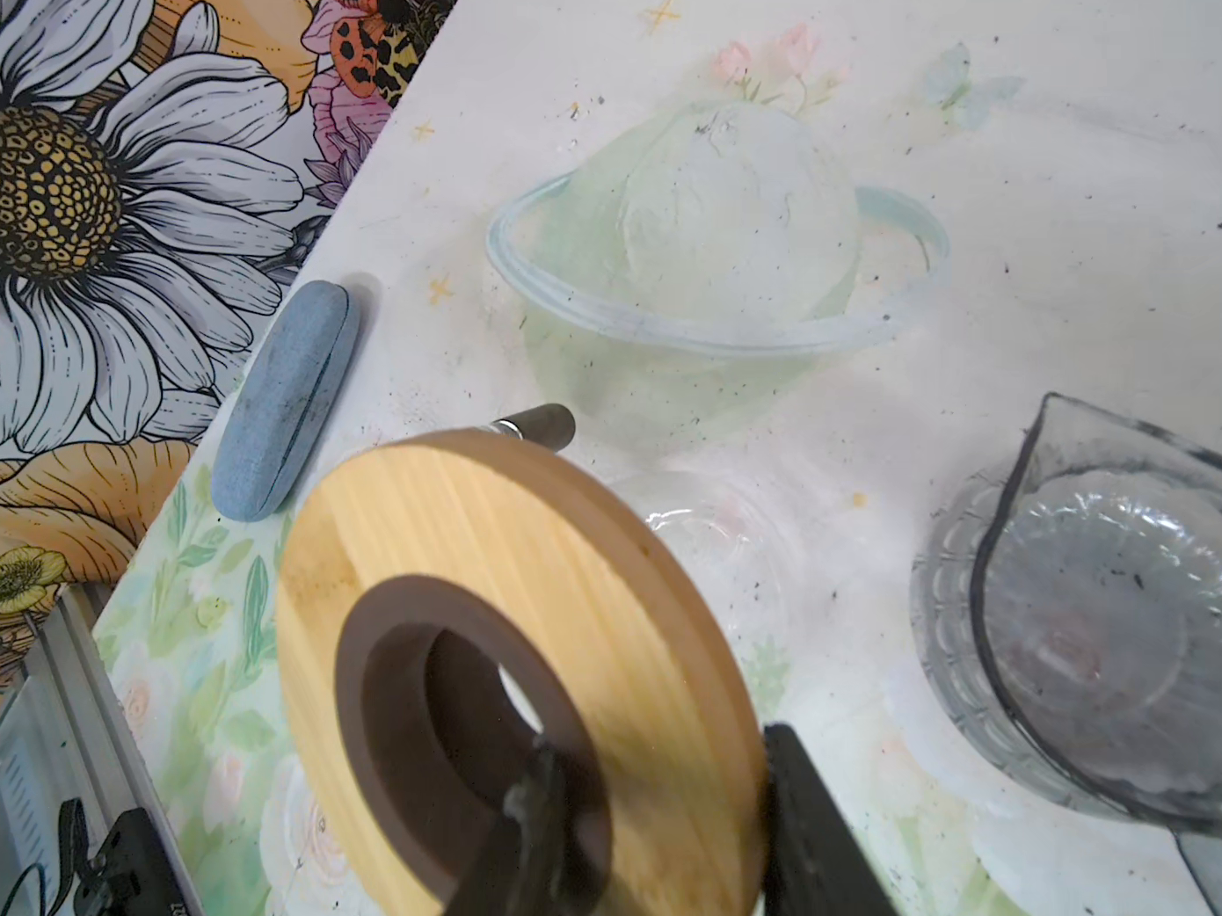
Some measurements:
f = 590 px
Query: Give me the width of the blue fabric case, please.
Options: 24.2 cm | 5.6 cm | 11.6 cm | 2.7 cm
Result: 5.6 cm
